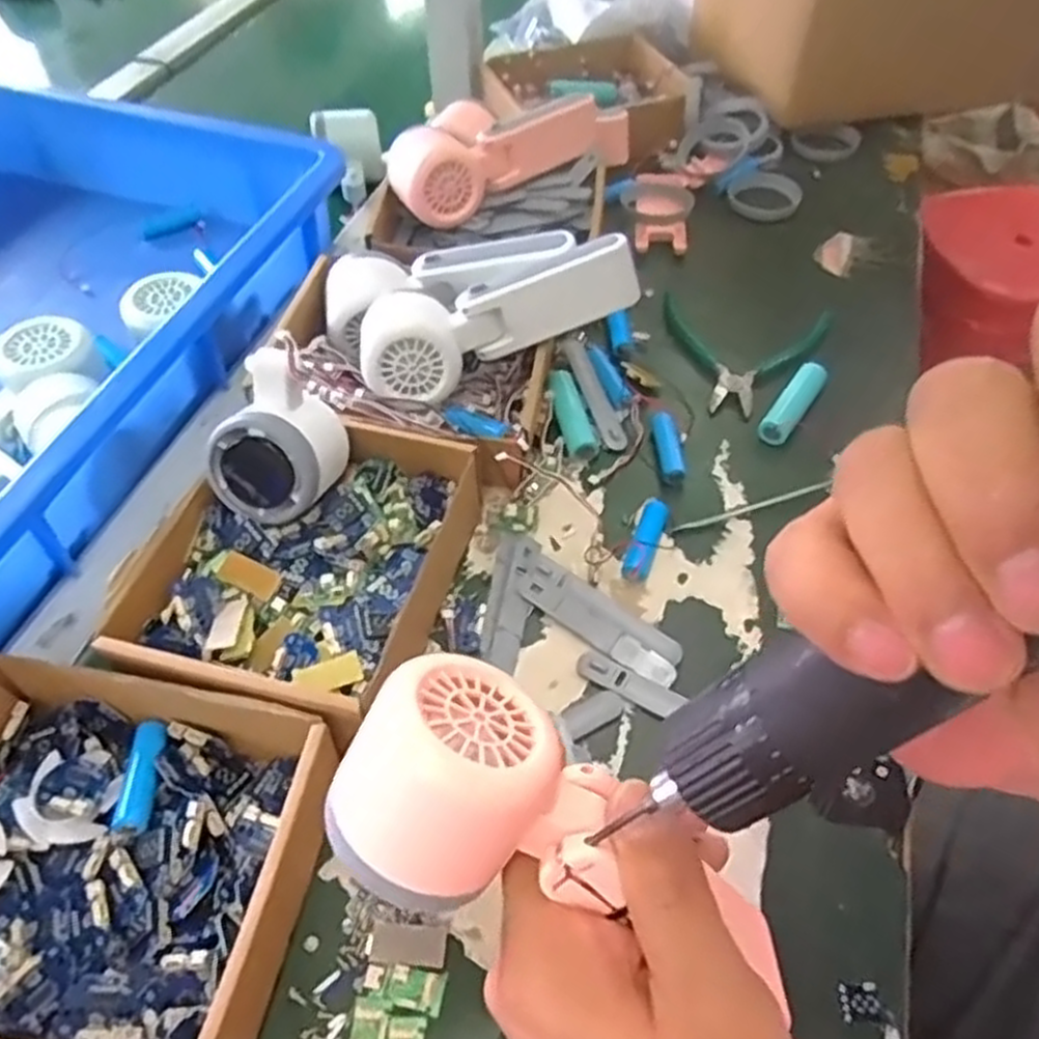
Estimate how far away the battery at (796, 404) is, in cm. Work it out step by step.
Edges: (821, 365), (764, 443)
Physical size across the line of sight ≈ 6.2 cm
Apparent size = sqrt((821 - 764)^2 + (443 - 365)^2) = 97 px
Focal length ≈ 810 px
Distance = focal length * physical size / apparent size = 810 * 6.2 / 97 = 51.8 cm
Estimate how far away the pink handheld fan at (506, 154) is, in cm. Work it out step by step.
Edges: (394, 192), (625, 108)
Physical size across the line of sight ≈ 18.5 cm
Apparent size = sqrt((625 - 394)^2 + (192 - 108)^2) = 246 px
Distance = focal length * physical size / apparent size = 810 * 18.5 / 246 = 60.9 cm
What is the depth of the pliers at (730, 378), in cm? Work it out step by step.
Edges: (664, 322), (830, 322)
Physical size across the line of sight ≈ 11.3 cm
Apparent size = 830 - 664 = 166 px
Distance = focal length * physical size / apparent size = 810 * 11.3 / 166 = 55.1 cm
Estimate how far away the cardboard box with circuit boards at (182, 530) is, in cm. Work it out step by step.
Edges: (457, 440), (335, 746)
Physical size across the line of sight ≈ 17.0 cm
Apparent size = sqrt((457 - 335)^2 + (746 - 440)^2) = 329 px
Distance = focal length * physical size / apparent size = 810 * 17.0 / 329 = 41.9 cm
